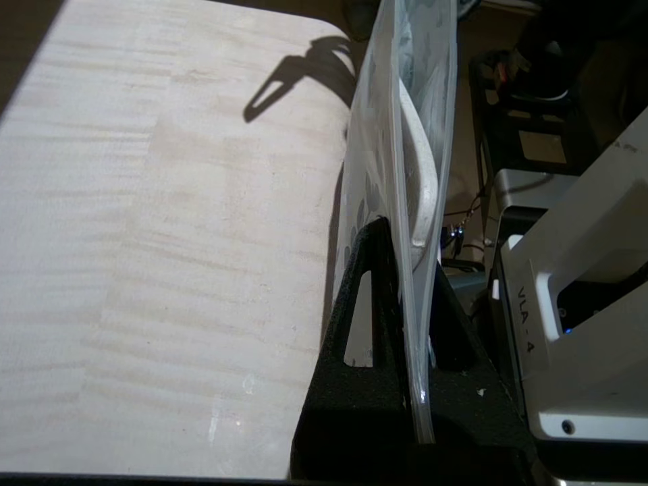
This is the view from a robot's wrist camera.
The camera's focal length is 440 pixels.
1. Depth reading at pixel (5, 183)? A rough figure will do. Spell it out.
Two hundred forty-two millimetres.
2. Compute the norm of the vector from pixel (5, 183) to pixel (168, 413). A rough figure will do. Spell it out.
One hundred fifty-three millimetres.
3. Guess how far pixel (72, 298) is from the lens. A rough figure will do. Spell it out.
Two hundred sixteen millimetres.
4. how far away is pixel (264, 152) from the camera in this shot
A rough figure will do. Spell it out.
Two hundred eighty millimetres.
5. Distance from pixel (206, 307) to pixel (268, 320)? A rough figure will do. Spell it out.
Thirty-two millimetres.
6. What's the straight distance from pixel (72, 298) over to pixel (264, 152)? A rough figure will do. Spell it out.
One hundred thirty-four millimetres.
